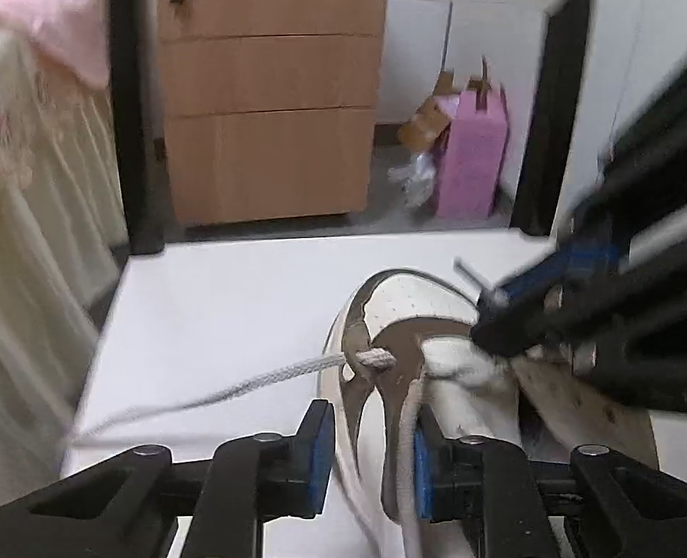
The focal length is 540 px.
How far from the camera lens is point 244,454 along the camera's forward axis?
0.311 ft

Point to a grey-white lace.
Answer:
[261, 381]

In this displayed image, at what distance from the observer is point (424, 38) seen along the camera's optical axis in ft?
4.523

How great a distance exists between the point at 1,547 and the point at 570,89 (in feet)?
1.413

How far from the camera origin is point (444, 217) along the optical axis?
4.018 ft

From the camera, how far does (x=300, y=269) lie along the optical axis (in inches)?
15.21

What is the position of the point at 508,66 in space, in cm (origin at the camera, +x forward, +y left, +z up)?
(109.6, -36.0, 47.3)

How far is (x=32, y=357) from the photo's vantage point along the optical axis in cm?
45.2

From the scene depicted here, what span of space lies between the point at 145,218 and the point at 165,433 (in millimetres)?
178

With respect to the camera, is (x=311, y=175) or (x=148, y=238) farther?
(x=311, y=175)

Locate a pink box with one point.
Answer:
(475,157)

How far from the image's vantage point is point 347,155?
3.463 feet

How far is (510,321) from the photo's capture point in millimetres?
162

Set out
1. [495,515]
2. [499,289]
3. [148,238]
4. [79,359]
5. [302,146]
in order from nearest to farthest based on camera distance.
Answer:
1. [495,515]
2. [499,289]
3. [148,238]
4. [79,359]
5. [302,146]

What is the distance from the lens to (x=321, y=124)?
1004 millimetres

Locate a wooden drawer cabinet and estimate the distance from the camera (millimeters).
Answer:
(268,113), 965 millimeters

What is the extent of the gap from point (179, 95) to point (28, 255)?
51.9 cm

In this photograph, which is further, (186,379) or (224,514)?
(186,379)

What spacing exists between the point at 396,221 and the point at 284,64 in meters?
0.444

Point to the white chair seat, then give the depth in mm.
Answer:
(232, 309), 349 mm

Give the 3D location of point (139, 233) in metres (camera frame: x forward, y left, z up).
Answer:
(0.382, 0.152, 0.034)
